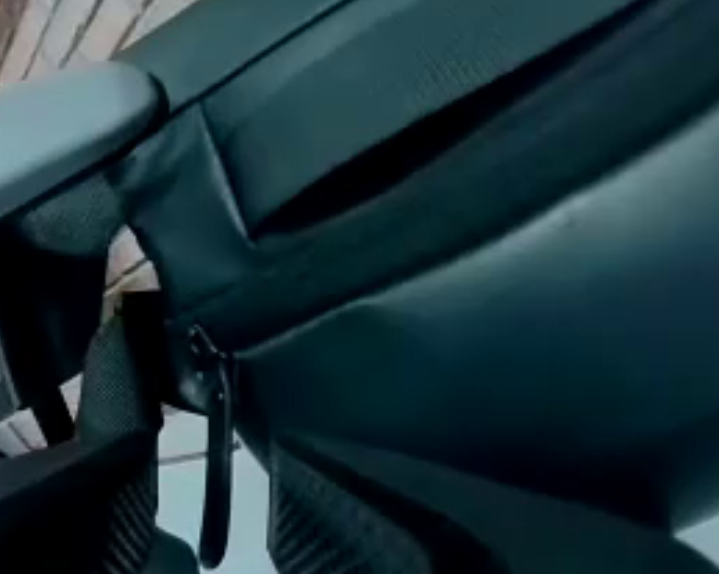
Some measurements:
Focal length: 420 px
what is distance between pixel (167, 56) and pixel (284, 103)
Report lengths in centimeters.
about 6.1 centimeters
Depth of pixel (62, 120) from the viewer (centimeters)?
about 8.6 centimeters
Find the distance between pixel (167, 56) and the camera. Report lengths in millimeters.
about 125 millimeters
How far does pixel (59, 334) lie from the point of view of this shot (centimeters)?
about 13.5 centimeters
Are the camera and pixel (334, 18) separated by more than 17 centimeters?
nope
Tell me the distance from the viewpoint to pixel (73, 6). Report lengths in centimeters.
about 35.8 centimeters
